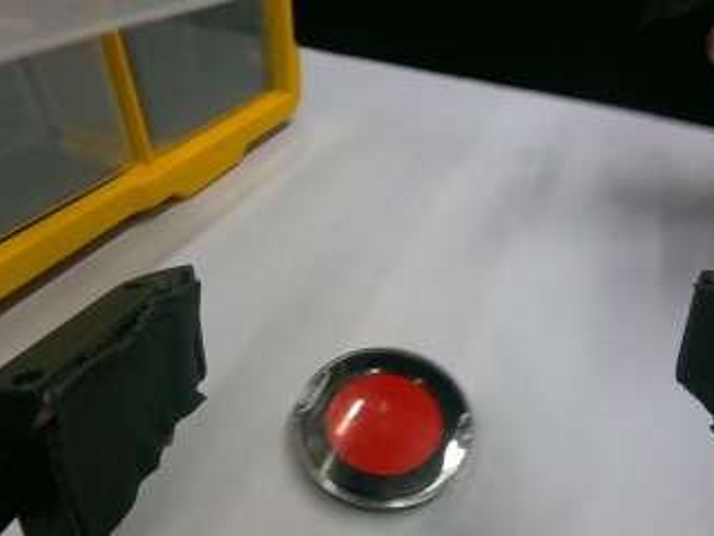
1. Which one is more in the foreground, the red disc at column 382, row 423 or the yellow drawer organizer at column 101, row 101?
Pretty sure it's the red disc.
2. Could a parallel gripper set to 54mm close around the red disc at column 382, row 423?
yep
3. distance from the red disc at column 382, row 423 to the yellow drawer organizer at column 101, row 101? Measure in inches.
That's roughly 7.4in.
